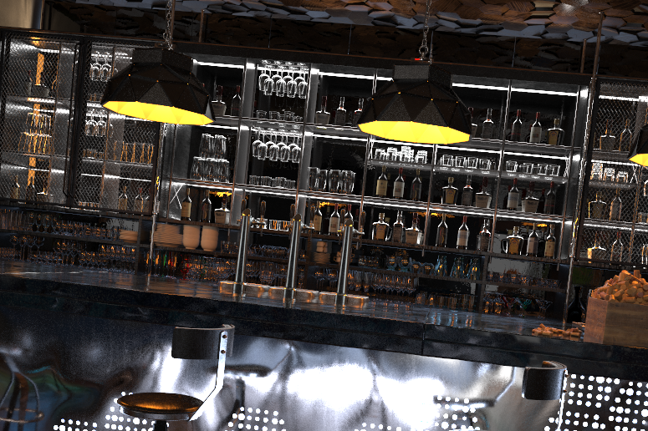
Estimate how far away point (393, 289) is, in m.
6.363
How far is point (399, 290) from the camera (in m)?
6.469
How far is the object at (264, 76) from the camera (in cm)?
641.0
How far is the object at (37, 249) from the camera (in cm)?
678.5
